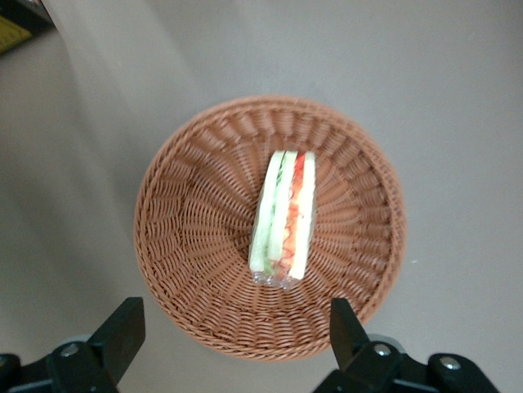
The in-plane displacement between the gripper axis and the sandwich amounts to 1.3 inches right and 0.6 inches up.
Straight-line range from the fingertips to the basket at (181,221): 9.4 inches.
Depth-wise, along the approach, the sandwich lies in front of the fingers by 5.5 inches.
